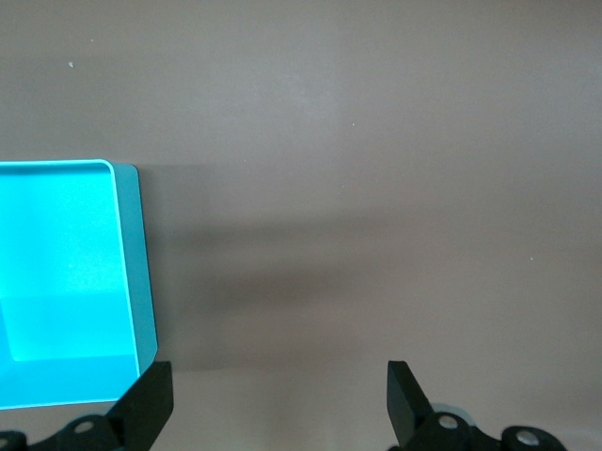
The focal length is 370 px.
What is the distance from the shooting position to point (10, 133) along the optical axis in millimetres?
505

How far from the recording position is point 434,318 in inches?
24.28

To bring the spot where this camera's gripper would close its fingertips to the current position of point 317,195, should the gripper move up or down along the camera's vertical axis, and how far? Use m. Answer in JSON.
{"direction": "up", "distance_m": 0.114}

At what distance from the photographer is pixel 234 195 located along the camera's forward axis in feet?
1.797

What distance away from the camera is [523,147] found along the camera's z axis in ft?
1.855

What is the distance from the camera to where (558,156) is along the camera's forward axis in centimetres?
57.3

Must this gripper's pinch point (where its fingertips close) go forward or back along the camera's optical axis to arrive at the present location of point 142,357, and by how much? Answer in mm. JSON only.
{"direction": "forward", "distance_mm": 341}

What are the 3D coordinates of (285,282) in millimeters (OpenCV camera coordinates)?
(-29, 84, 583)

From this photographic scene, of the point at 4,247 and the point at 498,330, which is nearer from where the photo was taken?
the point at 4,247

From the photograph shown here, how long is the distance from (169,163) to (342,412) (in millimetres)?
510

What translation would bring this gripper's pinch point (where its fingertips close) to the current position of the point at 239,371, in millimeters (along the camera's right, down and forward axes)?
(-98, 177, 446)

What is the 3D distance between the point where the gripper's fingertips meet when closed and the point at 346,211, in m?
0.418

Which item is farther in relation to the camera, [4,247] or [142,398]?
[4,247]

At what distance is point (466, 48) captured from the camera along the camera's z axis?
52.7 centimetres

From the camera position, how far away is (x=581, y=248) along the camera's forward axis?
0.610m

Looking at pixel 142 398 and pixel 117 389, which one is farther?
pixel 117 389

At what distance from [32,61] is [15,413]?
54.9 cm

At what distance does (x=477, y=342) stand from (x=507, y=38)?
1.603 feet

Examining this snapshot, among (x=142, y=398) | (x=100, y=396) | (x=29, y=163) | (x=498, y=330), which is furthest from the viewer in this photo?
(x=498, y=330)

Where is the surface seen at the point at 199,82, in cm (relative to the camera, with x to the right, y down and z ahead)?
(-14.6, -20.8, 51.0)

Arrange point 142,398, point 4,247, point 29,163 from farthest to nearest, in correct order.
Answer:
point 4,247 → point 29,163 → point 142,398

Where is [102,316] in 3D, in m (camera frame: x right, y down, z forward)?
(-0.316, 0.136, 0.568)

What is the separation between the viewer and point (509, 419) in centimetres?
67.4

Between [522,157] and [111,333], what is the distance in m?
0.707

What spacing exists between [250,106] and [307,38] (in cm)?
12.3

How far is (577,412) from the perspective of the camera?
68.2cm

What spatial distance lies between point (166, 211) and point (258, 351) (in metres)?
0.271
